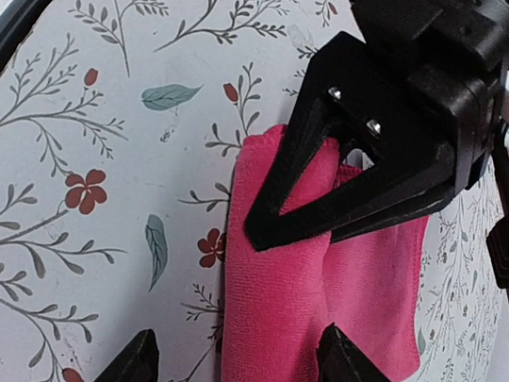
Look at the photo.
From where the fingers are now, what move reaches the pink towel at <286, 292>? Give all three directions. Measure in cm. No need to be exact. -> 2 to the right / 0 up / 2 forward
